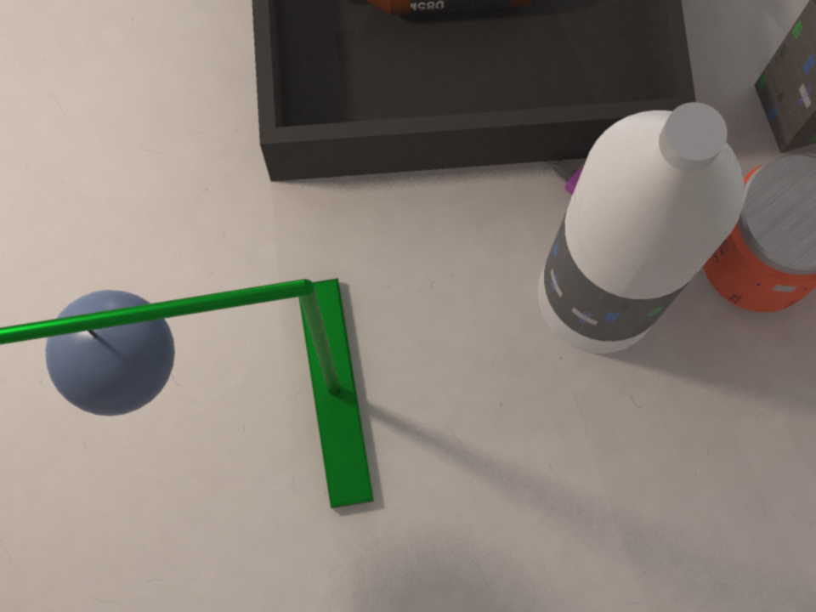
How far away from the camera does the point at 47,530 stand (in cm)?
87.2

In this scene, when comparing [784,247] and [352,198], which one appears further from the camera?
[352,198]

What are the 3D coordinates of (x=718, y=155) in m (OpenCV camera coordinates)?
(0.157, -0.076, 0.642)

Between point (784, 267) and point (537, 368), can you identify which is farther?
point (537, 368)

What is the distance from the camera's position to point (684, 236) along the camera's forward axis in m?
0.664

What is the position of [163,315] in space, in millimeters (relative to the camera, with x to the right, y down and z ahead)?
(-118, 5, 610)

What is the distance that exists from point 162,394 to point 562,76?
377 mm

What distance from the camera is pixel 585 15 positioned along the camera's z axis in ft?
3.164

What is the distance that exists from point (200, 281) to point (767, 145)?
1.411ft

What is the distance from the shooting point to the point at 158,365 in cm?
65.4

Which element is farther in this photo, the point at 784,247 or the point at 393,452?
the point at 393,452

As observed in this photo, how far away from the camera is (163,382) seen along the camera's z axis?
0.664m

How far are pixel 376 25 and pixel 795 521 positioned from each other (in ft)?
1.549

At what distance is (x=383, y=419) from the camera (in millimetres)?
892

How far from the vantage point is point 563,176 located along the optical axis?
0.925 metres

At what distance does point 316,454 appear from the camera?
0.885m

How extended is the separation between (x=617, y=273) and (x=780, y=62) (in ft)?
0.907
